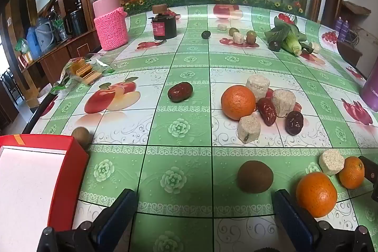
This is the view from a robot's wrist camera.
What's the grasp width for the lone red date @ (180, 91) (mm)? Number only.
20
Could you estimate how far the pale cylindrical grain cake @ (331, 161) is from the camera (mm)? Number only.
113
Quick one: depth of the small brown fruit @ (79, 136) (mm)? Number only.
123
